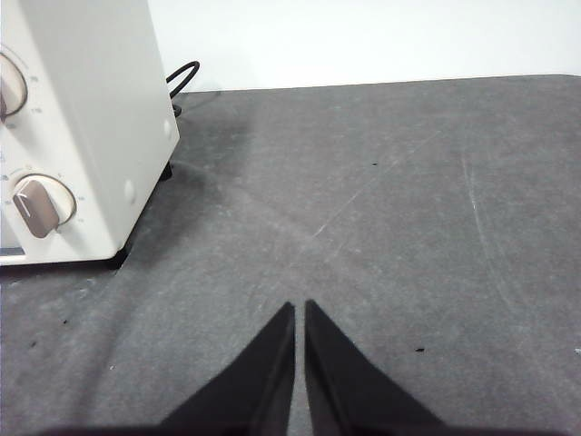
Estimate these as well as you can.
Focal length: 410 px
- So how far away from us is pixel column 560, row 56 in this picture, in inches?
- approximately 25 in
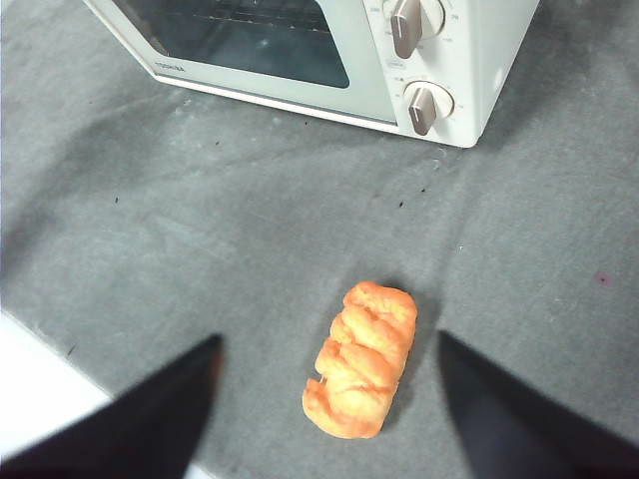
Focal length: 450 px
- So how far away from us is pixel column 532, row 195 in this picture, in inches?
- approximately 14 in
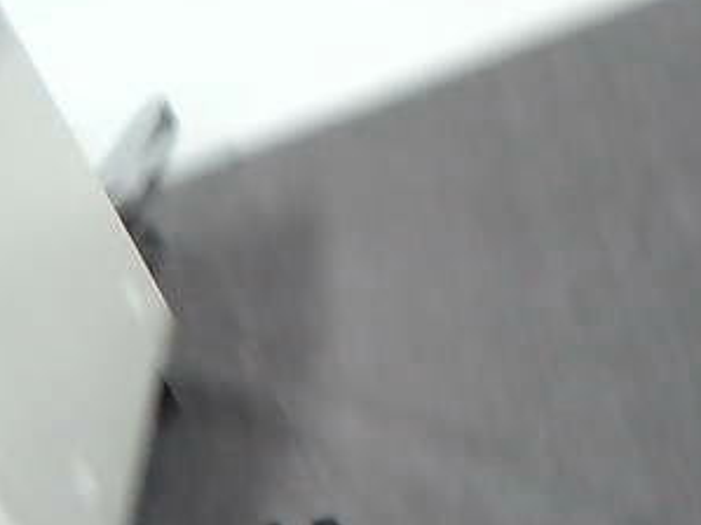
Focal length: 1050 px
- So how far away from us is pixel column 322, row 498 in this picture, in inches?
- approximately 15 in
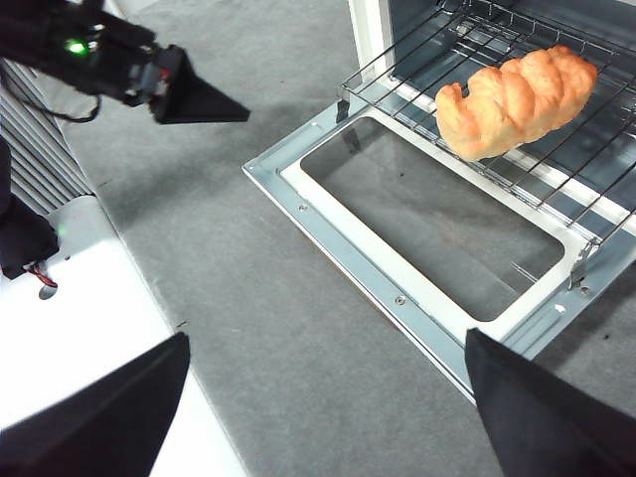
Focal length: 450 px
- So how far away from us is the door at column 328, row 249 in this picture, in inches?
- approximately 15 in
